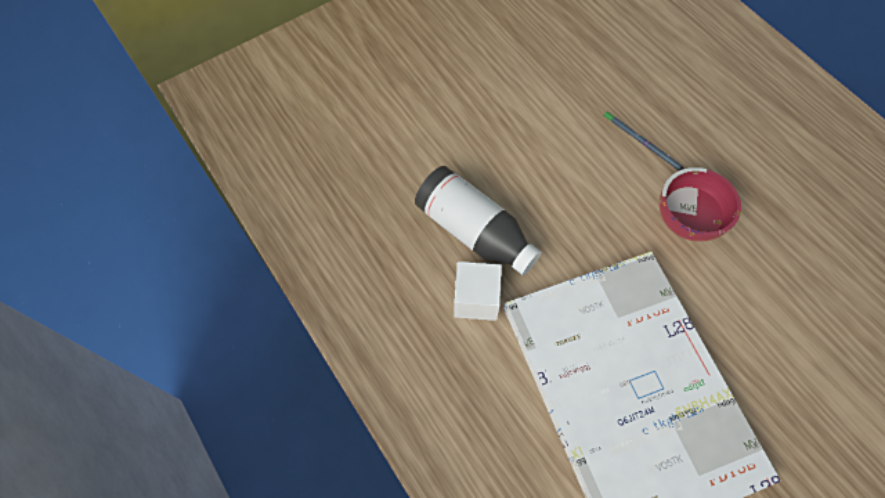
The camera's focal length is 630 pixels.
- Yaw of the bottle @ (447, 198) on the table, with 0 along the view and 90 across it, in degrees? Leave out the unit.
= 47
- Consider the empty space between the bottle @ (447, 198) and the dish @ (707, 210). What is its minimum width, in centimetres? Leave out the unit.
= 14.1
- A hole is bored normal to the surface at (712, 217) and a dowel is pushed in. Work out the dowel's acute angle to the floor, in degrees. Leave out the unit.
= 90
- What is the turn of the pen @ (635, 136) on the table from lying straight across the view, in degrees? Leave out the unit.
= 45
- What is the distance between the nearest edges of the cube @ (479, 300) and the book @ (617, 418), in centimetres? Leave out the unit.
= 0.7
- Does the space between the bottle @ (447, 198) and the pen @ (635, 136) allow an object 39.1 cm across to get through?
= no
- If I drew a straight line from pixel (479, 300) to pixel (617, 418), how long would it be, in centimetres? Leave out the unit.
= 16.5
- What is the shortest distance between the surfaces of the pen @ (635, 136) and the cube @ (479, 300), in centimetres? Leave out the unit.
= 24.0
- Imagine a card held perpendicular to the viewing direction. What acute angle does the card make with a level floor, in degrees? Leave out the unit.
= 25
